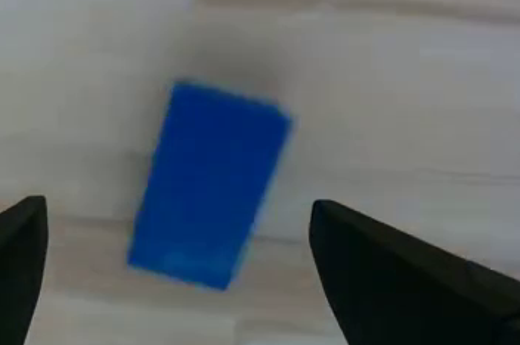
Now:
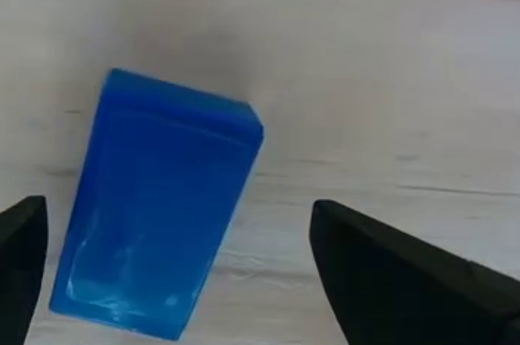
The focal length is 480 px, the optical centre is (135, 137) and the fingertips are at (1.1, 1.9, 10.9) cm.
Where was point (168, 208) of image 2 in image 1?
[218, 183]
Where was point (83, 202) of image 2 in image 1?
[152, 182]
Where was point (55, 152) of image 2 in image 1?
[134, 143]
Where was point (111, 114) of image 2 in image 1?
[176, 115]
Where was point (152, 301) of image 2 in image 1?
[203, 260]
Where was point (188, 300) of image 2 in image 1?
[232, 258]
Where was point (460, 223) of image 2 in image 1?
[461, 200]
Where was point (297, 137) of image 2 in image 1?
[321, 129]
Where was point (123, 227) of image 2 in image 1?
[180, 202]
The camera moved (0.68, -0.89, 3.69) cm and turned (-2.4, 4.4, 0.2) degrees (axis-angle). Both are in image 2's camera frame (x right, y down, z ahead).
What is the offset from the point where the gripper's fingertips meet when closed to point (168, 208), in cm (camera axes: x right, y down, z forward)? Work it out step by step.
Match in image 1: (218, 183)
Lens distortion: small
Corrected for the turn = (218, 183) rotated by (2.4, -4.4, -0.2) degrees = (180, 162)
Shift in y = 162 - 208 = -46 px
Pixels from centre = 162 - 137 = 25 px
Depth = (focal length * move down - pixels from centre * move ahead) / shift = (480 * (-0.89) - 25 * 3.69) / (-46) = (-427.2 - 92.25) / (-46) = -519.45 / (-46) = 11.3 cm
Right of the camera = (x - centre x) * depth / focal length = (168 - 135) * 11.3 / 480 = 0.8 cm
Down from the camera = (y - centre y) * depth / focal length = (208 - 137) * 11.3 / 480 = 1.7 cm
From the fingertips = (right, down, depth) - fingertips = (0.8, 1.7, 11.3) - (1.1, 1.9, 10.9) = (-0.3, -0.2, 0.4) cm
Would the fingertips close on that exact spot? yes
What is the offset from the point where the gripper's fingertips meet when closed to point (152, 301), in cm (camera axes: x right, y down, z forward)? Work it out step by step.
Match in image 1: (203, 260)
Lens distortion: small
Corrected for the turn = (203, 260) rotated by (2.4, -4.4, -0.2) degrees = (166, 238)
Shift in y = 238 - 301 = -63 px
Pixels from centre = 238 - 137 = 101 px
Depth = (focal length * move down - pixels from centre * move ahead) / shift = (480 * (-0.89) - 101 * 3.69) / (-63) = (-427.2 - 372.69) / (-63) = -799.89 / (-63) = 12.7 cm
Right of the camera = (x - centre x) * depth / focal length = (152 - 135) * 12.7 / 480 = 0.4 cm
Down from the camera = (y - centre y) * depth / focal length = (301 - 137) * 12.7 / 480 = 4.3 cm
From the fingertips = (right, down, depth) - fingertips = (0.4, 4.3, 12.7) - (1.1, 1.9, 10.9) = (-0.7, 2.4, 1.8) cm
Would the fingertips close on that exact spot? no
